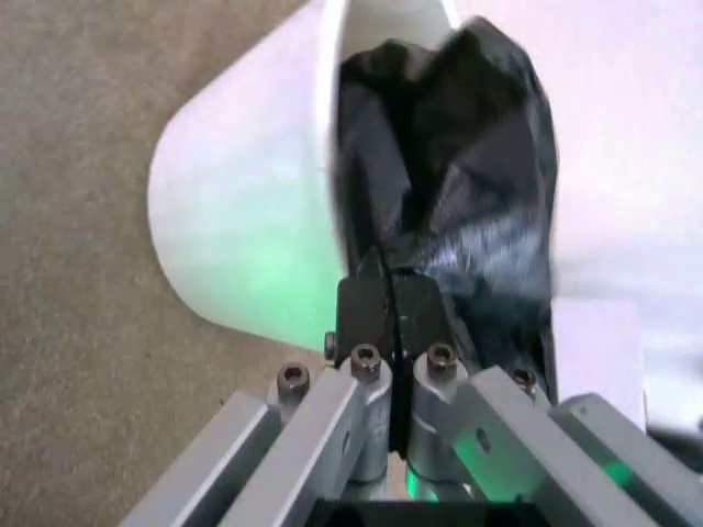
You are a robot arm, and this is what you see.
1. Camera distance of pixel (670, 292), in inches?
That's 35.9 in.
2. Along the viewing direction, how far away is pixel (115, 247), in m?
Roughly 0.332 m.
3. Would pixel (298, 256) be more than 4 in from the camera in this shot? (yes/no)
Yes
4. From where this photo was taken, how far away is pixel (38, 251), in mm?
It's roughly 286 mm from the lens.
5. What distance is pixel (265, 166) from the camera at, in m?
Close to 0.230 m.
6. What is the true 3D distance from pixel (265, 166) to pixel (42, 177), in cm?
20.7 cm or so.
